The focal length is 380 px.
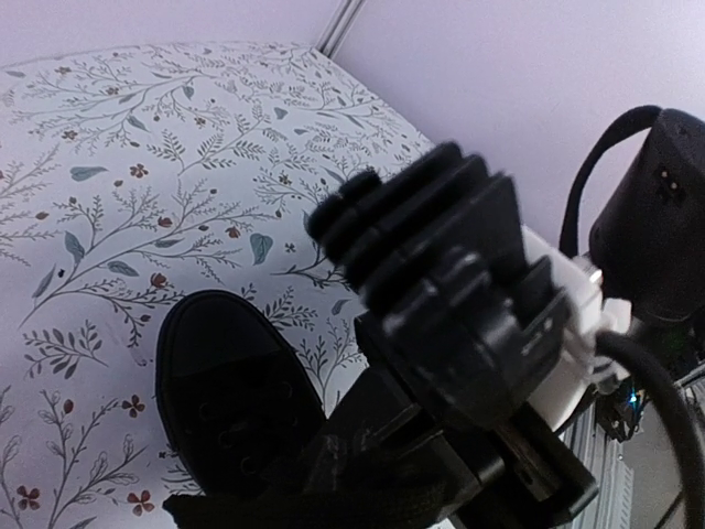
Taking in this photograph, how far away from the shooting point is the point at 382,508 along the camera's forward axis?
0.197 ft

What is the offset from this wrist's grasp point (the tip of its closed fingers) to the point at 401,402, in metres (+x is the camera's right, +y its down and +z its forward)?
(0.015, -0.011, 0.008)

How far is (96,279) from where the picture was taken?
0.207 metres

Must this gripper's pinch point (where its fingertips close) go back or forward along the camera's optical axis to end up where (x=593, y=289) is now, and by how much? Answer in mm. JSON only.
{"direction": "back", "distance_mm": 46}

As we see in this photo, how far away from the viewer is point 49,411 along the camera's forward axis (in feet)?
0.479

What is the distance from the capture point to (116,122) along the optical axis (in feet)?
0.964

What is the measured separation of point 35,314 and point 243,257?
0.520 feet

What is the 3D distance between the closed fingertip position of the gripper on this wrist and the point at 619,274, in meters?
0.104

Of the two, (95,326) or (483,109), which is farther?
(483,109)

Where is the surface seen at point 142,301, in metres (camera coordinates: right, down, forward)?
(-0.133, 0.027, 0.216)

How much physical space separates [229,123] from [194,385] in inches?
11.90

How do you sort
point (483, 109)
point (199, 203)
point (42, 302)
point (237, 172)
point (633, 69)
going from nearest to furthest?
point (42, 302) → point (199, 203) → point (237, 172) → point (633, 69) → point (483, 109)

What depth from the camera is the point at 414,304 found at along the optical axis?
0.037 metres

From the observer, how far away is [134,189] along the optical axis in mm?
263

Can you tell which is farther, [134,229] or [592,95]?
[592,95]

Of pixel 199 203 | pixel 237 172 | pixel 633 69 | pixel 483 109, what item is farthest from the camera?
pixel 483 109

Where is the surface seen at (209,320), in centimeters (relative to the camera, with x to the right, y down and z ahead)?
(-7.3, 3.2, 18.7)

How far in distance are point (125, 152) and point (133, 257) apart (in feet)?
0.374

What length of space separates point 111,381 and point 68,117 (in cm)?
25.5

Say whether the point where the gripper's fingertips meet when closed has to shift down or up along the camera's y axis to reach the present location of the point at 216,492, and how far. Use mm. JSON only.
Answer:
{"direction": "down", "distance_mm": 56}

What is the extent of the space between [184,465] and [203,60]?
1.586 feet

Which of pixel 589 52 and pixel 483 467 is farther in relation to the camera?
pixel 589 52

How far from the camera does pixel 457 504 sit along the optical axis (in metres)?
0.083

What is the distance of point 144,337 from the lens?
8.01 inches

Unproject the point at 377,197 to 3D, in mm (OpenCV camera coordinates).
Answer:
(3, -8, 46)

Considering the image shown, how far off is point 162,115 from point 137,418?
29.2cm

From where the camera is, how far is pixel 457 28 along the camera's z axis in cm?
56.4
